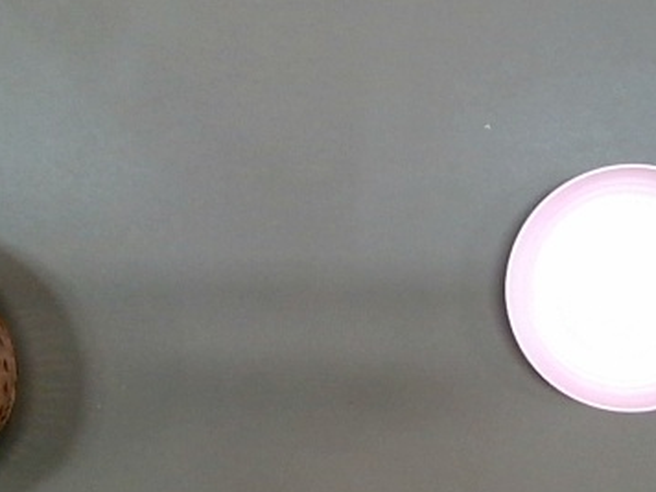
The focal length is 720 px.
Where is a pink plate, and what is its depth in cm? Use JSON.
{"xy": [631, 271], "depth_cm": 58.0}
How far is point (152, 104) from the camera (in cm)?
61.6
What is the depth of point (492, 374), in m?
0.60
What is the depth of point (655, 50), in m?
0.57
